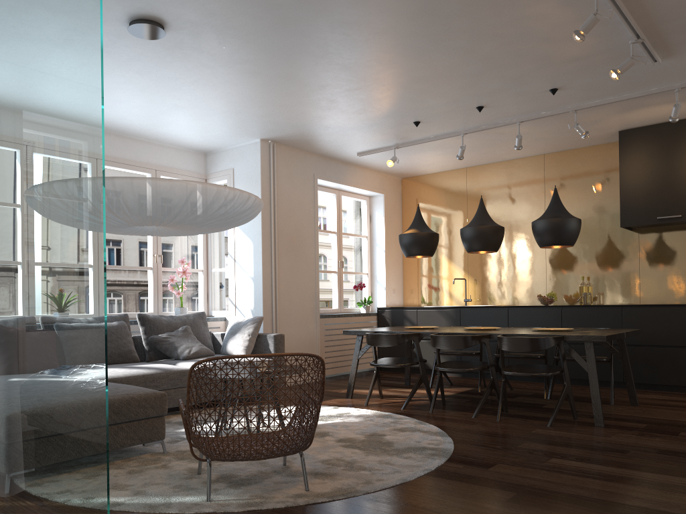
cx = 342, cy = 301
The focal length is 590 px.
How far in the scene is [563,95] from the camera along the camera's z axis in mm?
5326

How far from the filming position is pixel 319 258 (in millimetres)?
52599

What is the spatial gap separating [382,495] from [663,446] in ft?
6.76

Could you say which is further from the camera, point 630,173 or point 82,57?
point 630,173

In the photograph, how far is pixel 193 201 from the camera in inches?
133

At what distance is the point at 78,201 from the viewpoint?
7.11 feet

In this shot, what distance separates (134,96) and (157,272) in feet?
6.83

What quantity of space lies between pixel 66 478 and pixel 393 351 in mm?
6059

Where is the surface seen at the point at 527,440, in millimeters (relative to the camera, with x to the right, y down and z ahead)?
(1252, 940, 4018)

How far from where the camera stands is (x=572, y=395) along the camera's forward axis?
15.2ft

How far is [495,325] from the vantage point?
23.4ft

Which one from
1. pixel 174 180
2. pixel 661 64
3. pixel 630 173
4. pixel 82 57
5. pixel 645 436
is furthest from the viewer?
pixel 630 173

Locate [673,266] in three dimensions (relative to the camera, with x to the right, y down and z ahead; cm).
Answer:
(366, -39, 655)

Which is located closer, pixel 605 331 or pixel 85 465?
pixel 85 465

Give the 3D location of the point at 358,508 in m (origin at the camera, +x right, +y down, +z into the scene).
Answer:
(0.07, 0.95, 2.72)

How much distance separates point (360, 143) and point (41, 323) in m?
5.05

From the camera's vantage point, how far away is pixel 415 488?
3004 millimetres

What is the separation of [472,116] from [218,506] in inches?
181

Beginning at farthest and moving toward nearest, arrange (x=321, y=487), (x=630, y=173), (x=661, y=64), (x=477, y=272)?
(x=477, y=272) → (x=630, y=173) → (x=661, y=64) → (x=321, y=487)

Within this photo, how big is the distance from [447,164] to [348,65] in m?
3.61

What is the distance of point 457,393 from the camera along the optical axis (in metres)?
6.09

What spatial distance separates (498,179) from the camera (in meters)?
7.83

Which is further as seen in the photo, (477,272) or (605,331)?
(477,272)
